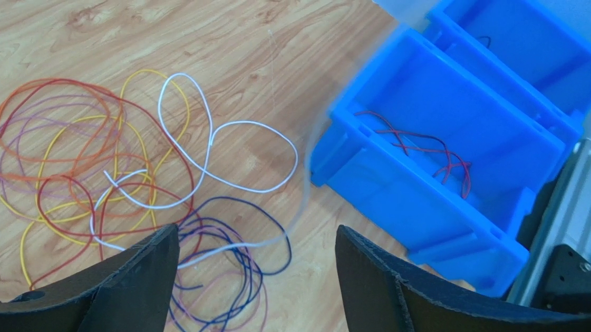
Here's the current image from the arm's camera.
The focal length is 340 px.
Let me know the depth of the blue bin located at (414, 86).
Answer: 0.377 m
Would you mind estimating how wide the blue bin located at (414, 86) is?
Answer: 0.173 m
